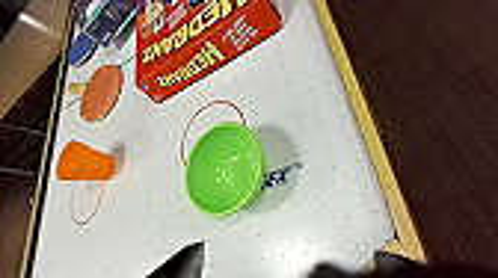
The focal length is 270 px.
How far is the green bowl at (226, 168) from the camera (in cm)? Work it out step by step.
Actual span ≈ 9.1 cm
Edges: (188, 168), (262, 168)
Span in the image = 262 − 188 = 74 px
Depth = focal length × actual span / span in the image = 270 × 9.1 / 74 = 33.2 cm
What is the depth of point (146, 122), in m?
0.503
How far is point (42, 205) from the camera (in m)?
0.669
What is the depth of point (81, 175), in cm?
47.1
